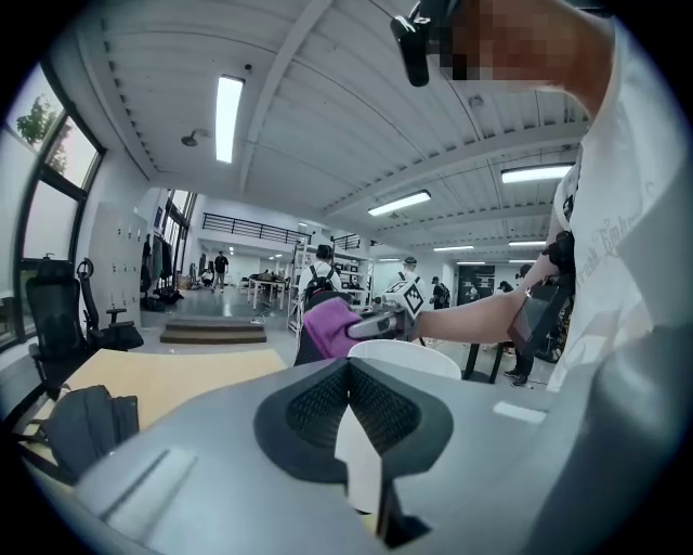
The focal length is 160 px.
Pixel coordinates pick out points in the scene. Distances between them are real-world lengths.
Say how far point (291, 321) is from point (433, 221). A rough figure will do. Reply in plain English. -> That's roughly 4.1 m.
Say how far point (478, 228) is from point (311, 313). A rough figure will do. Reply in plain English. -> That's roughly 4.9 m.
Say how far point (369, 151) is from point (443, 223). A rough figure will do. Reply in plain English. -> That's roughly 2.6 m.
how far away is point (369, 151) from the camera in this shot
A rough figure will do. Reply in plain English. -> Looks like 1.8 m.
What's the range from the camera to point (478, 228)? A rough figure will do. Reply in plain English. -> It's 3.5 m away.
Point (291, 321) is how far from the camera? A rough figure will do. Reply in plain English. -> The depth is 3.5 m.
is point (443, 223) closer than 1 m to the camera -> no
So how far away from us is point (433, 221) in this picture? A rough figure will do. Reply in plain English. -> Roughly 3.6 m.
